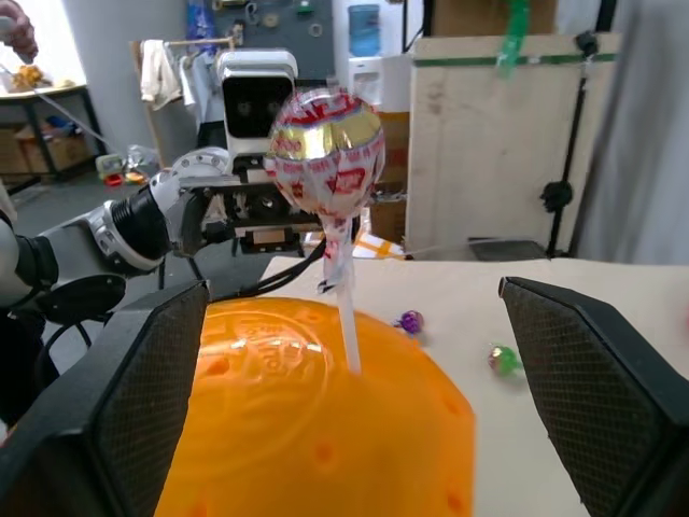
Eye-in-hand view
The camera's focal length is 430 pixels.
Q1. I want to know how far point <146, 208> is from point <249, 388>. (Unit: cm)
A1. 25.0

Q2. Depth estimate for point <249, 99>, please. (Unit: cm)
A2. 25.3

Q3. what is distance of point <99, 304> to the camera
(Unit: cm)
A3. 36.7

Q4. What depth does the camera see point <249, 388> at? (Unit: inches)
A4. 5.2

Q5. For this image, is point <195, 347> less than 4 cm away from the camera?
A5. No

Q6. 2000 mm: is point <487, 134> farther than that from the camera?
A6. No

